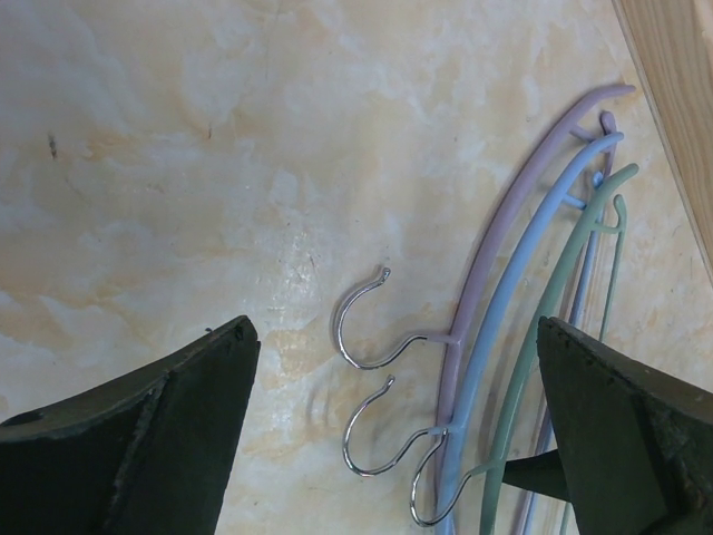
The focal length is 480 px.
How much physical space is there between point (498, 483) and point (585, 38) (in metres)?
0.31

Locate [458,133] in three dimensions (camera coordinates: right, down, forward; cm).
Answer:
(6.0, -7.8, 27.6)

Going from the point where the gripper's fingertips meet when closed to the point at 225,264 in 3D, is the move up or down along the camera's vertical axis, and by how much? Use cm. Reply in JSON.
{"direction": "up", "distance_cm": 2.1}

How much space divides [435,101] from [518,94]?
6.8 centimetres

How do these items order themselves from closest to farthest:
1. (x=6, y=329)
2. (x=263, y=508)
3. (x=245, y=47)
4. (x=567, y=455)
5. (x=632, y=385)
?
(x=632, y=385) < (x=567, y=455) < (x=6, y=329) < (x=245, y=47) < (x=263, y=508)

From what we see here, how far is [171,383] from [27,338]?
12.7 cm

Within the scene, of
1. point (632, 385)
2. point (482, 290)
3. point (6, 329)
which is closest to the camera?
point (632, 385)

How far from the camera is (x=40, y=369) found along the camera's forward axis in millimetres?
193

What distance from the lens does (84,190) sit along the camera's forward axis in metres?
0.19

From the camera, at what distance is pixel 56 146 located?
0.604 feet

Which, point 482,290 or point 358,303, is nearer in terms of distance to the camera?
point 358,303

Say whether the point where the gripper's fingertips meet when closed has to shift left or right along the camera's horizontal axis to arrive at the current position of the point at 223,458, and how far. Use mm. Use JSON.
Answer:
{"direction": "left", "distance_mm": 46}

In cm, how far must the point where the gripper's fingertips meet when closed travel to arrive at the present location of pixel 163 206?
11.7

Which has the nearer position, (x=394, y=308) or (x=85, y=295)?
(x=85, y=295)

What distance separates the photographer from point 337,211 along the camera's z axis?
245mm

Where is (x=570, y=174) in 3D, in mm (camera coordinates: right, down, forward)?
(142, -61, 305)

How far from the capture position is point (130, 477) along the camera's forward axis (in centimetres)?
8.3

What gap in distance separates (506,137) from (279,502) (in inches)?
9.76

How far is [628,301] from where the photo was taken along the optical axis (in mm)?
397

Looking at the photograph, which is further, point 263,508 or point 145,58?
point 263,508

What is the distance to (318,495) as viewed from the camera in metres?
0.27

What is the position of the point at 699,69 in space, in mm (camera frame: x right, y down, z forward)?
(247, -143, 323)

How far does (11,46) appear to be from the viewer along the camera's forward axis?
0.570ft

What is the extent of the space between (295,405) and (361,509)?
86 millimetres

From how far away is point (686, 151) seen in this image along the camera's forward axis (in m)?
0.38

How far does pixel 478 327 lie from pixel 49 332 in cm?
22.9

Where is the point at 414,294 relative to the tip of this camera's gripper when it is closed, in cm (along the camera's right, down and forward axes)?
(2.2, -0.3, 12.9)
